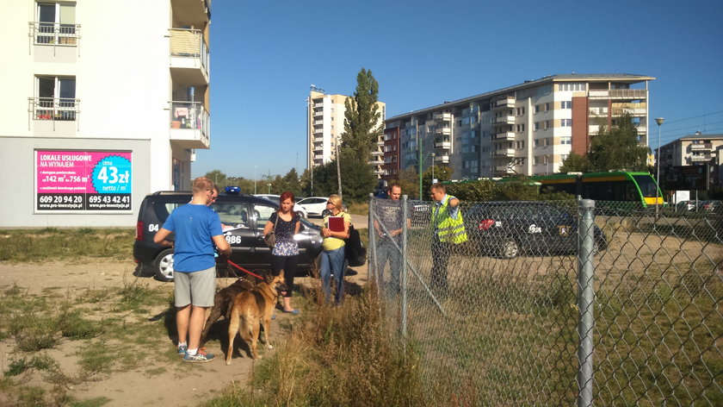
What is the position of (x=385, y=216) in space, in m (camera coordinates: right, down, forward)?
(0.28, 0.16, 6.77)

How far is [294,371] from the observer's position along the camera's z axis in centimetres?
462

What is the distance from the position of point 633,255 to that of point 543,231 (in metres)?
0.49

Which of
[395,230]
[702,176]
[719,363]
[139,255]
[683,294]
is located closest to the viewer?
[683,294]

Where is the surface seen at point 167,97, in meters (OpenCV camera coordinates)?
(-8.54, -4.68, 24.97)

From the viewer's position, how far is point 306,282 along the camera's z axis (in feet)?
35.5

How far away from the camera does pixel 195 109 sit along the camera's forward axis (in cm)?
2538

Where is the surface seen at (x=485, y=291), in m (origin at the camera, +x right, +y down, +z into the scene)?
(0.72, 0.52, 3.33)

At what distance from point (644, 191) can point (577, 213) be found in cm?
3371

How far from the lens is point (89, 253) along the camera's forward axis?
50.7 feet

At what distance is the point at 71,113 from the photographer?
78.9ft

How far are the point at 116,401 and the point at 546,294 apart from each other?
369 cm

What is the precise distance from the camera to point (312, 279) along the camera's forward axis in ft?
23.7

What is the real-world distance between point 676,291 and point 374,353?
2834 mm

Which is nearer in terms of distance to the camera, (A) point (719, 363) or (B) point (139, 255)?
(A) point (719, 363)

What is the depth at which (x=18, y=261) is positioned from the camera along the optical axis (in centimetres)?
1362

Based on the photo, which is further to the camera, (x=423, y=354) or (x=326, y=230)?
(x=326, y=230)

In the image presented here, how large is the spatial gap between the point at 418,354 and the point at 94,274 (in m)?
9.52

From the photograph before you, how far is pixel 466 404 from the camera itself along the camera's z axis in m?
3.20

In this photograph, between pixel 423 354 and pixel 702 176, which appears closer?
pixel 423 354

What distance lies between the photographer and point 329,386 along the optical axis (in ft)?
14.8

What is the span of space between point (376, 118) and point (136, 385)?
60.6 meters

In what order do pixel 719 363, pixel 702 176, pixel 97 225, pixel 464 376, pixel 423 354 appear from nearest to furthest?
pixel 719 363
pixel 464 376
pixel 423 354
pixel 97 225
pixel 702 176
